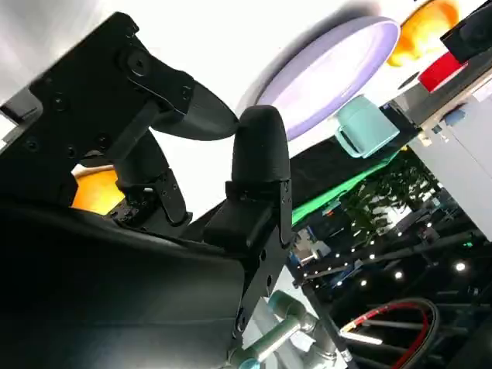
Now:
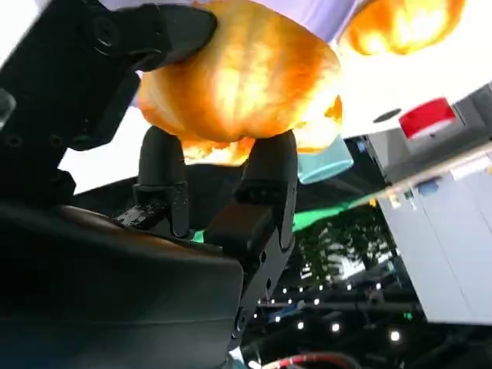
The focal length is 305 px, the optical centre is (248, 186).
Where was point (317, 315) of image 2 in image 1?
[376, 269]
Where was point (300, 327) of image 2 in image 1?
[363, 284]
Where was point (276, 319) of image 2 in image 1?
[339, 284]
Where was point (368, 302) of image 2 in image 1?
[423, 243]
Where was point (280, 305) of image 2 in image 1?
[338, 270]
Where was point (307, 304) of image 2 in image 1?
[363, 261]
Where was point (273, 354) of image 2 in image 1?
[345, 316]
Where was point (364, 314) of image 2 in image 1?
[423, 255]
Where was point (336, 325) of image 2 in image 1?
[398, 274]
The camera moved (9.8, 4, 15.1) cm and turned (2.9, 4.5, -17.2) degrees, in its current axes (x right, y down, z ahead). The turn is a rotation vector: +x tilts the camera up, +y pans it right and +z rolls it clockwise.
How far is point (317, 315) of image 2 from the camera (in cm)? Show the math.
In image 1: (376, 269)
Lens distortion: small
Corrected for the turn = (376, 269) rotated by (-2.9, -4.5, 17.2) degrees = (319, 314)
Disparity in x = 319 - 317 = 2 px, too small to triangulate
Depth by eye ≈ 441.7 cm
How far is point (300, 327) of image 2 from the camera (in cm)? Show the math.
In image 1: (363, 284)
Lens distortion: small
Corrected for the turn = (363, 284) rotated by (-2.9, -4.5, 17.2) degrees = (303, 325)
Disparity in x = 303 - 300 = 3 px, too small to triangulate
Depth by eye ≈ 448.3 cm
